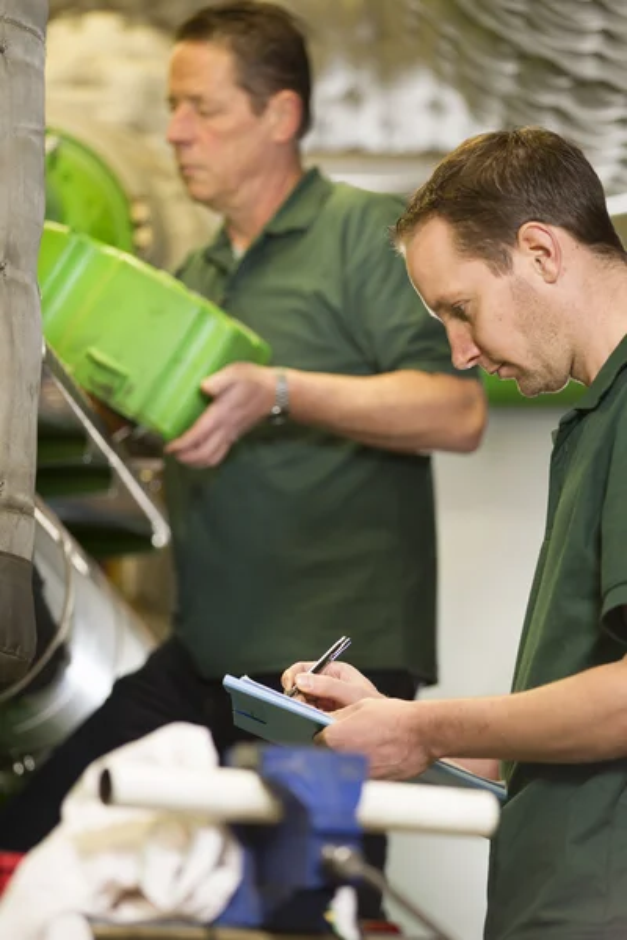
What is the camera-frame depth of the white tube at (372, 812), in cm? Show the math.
Edges: (99, 787), (500, 812)
Real span across the view ~ 29.5 cm
Apparent span = sqrt((500 - 99)**2 + (812 - 787)**2) = 402 px
Focal length ~ 2380 px
Depth = focal length * real span / apparent span = 2380 * 29.5 / 402 = 174.7 cm
